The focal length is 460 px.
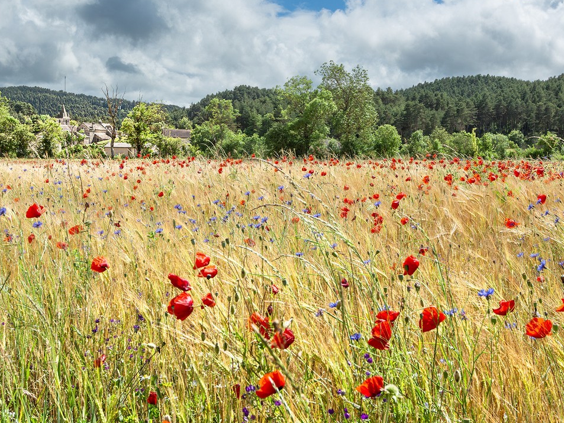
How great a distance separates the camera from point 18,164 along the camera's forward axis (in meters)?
14.4

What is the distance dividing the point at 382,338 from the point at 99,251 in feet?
7.36

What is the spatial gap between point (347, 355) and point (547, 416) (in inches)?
24.5

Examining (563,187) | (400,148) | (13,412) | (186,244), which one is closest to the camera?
(13,412)

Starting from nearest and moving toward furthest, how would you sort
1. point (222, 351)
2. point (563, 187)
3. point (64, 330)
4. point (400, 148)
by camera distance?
point (222, 351), point (64, 330), point (563, 187), point (400, 148)

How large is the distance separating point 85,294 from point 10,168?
1036 centimetres

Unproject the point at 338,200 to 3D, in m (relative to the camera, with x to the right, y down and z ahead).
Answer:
(0.56, -0.10, 4.56)

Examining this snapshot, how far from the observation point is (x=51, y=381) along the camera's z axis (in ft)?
5.80

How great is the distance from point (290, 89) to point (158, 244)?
58415mm

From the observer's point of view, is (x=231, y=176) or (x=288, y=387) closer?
(x=288, y=387)

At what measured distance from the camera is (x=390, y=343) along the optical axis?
61.2 inches

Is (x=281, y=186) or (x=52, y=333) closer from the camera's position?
(x=52, y=333)

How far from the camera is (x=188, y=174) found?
7704mm

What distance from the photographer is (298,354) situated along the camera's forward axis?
162 cm

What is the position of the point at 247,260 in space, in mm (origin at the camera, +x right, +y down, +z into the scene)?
(-191, 269, 2528)

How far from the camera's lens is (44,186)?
703cm

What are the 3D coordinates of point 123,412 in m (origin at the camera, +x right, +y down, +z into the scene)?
(-0.58, 0.74, 1.66)

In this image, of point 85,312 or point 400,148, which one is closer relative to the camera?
point 85,312

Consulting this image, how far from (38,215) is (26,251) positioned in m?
0.71

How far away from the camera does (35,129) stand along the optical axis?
55778mm

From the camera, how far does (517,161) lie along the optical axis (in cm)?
913

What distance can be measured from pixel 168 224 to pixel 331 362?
7.66 feet

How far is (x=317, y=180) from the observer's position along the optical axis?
660cm
